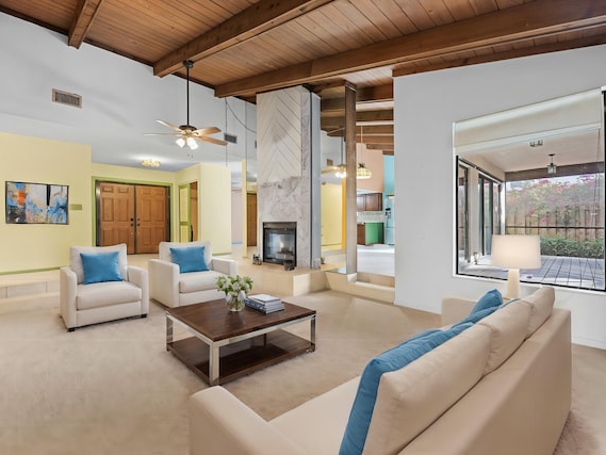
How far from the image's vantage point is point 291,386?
241 cm

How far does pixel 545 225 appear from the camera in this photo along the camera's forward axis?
395 centimetres

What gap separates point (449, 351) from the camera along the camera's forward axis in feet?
3.50

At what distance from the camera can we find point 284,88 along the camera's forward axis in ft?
19.2

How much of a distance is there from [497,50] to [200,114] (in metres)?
4.70

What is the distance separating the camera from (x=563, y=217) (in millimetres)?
3758

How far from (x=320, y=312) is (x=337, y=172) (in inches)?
158

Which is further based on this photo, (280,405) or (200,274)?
(200,274)

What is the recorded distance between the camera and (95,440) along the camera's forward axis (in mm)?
1823

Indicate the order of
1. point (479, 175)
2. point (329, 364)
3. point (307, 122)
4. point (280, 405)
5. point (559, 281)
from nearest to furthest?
1. point (280, 405)
2. point (329, 364)
3. point (559, 281)
4. point (479, 175)
5. point (307, 122)

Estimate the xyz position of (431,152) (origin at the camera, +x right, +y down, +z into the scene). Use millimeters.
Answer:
(1635, -944, 4224)

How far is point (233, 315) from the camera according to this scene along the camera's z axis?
9.32ft

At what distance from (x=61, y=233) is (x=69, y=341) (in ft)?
11.6

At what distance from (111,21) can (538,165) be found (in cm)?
553

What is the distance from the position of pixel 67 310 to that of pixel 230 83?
447 centimetres

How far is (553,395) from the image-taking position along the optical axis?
1.63 meters

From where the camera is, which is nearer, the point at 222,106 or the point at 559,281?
the point at 559,281

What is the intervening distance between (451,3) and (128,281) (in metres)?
4.71

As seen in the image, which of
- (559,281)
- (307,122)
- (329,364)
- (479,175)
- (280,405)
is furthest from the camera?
(307,122)

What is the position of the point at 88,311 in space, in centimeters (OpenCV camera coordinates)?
(-226, 89, 356)

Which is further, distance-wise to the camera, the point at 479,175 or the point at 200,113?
the point at 200,113

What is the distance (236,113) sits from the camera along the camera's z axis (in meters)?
6.82

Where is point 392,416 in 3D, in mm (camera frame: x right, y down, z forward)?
(230, 484, 858)
